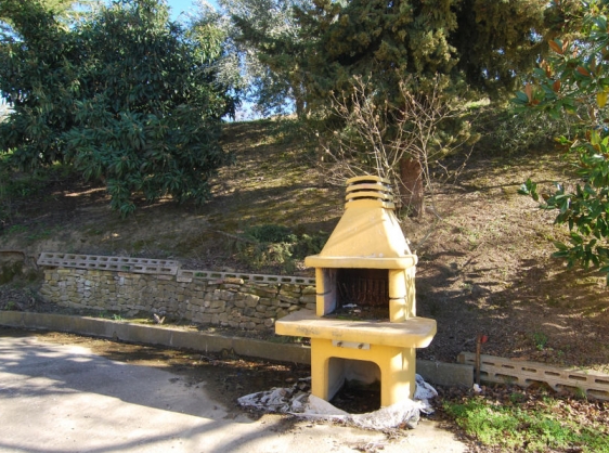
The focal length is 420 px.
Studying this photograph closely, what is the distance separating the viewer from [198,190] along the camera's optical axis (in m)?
9.57

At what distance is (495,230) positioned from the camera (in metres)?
7.05

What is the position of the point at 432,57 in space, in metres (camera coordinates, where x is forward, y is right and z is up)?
(6.84, 2.10, 2.74)

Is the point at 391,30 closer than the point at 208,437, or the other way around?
the point at 208,437

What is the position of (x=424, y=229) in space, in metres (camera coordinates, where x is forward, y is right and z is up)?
(7.39, 2.13, -0.05)

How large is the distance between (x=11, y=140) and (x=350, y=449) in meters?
9.68

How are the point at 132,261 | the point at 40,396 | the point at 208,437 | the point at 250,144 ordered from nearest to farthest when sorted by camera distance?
the point at 208,437
the point at 40,396
the point at 132,261
the point at 250,144

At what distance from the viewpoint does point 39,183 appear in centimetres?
1255

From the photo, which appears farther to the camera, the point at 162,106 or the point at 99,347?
the point at 162,106

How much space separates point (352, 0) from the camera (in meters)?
7.32

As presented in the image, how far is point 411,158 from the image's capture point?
23.9ft

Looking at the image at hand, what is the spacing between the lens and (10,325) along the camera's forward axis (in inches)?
329

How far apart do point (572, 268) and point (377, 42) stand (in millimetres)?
4806

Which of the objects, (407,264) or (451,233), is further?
(451,233)

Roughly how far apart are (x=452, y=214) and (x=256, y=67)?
25.4ft

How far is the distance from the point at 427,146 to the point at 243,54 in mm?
8433

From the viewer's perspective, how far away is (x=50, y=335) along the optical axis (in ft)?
25.1

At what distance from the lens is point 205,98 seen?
9.77 meters

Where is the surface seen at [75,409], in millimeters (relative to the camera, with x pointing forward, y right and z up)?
(4516, -2394, -1918)

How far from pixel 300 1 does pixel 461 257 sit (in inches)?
365

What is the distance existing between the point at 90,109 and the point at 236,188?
3648mm

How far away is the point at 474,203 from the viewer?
26.8ft

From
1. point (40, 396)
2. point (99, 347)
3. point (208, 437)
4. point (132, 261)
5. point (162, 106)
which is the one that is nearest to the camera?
point (208, 437)
